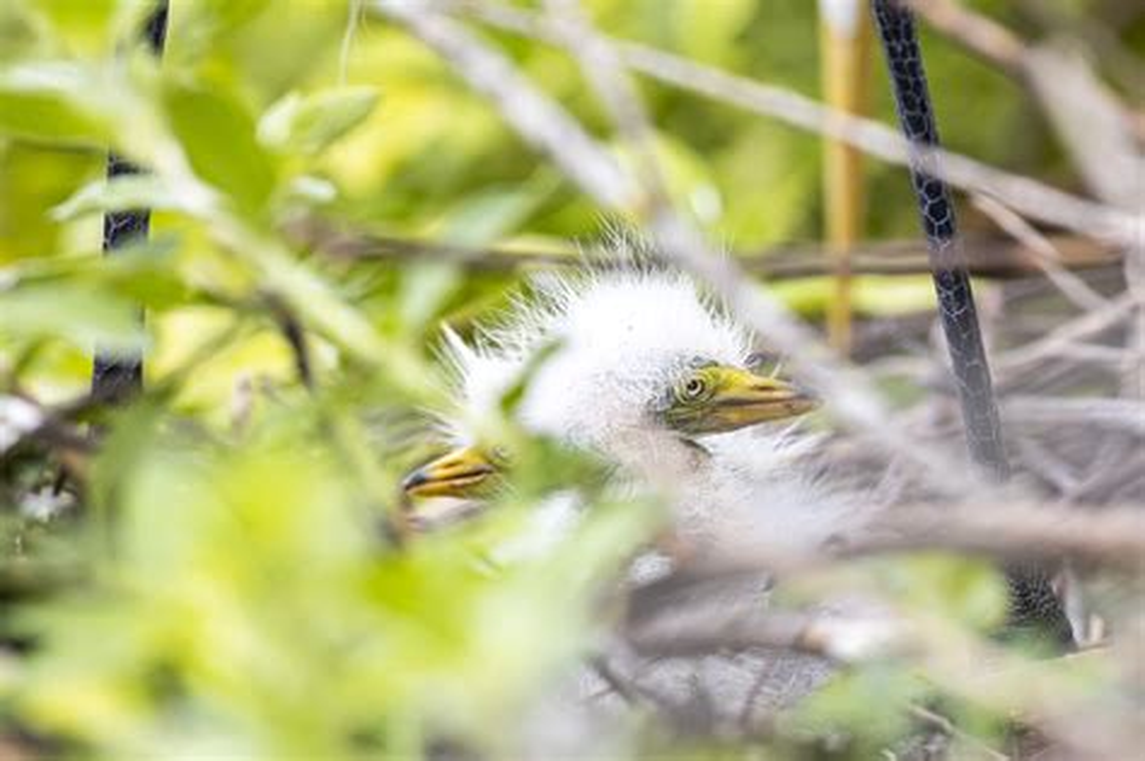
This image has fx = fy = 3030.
Query: I'm wondering whether the dry stick at x=1042, y=254 is less wide than 0.02 m. (yes/no)
Result: Yes.
Query: Using depth, how far is the dry stick at x=1042, y=254 from the twig at x=759, y=264? Use meters. Use a full sentence.
Result: A string stretched from the dry stick at x=1042, y=254 to the twig at x=759, y=264 would measure 0.079 m.
